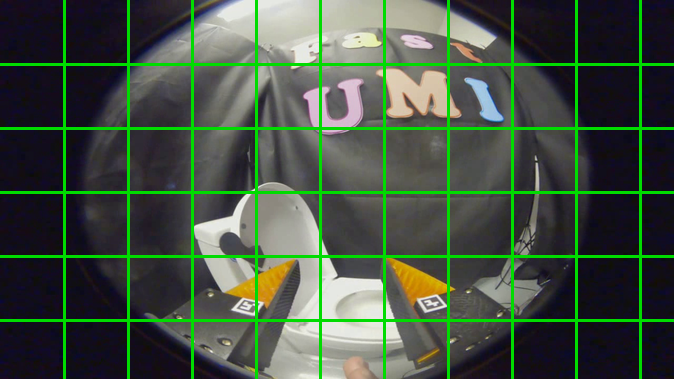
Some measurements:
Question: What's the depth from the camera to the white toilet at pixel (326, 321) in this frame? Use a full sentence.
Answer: The depth at the white toilet at pixel (326, 321) is 0.329 m.

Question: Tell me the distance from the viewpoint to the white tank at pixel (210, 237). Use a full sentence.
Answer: The range from the camera to the white tank at pixel (210, 237) is 0.255 m.

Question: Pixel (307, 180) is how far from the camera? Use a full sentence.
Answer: Pixel (307, 180) has a depth from the camera of 0.831 m.

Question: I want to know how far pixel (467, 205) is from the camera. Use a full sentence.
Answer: Along the camera's viewing axis, pixel (467, 205) is 0.606 m out.

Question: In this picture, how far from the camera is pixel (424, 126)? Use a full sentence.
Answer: From the viewpoint of this photo, pixel (424, 126) is 0.634 m away.

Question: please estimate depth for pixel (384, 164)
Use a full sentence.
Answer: From the lens, pixel (384, 164) is about 0.714 m away.

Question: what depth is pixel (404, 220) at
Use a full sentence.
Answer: The distance from the camera to pixel (404, 220) is 0.708 m.

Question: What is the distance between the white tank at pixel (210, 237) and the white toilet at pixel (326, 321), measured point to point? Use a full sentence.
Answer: Measured point to point, the white tank at pixel (210, 237) and the white toilet at pixel (326, 321) are 0.359 m apart.

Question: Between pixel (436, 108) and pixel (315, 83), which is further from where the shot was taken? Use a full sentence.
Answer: When pixel (315, 83) and pixel (436, 108) are compared by camera distance, the farther is pixel (315, 83).

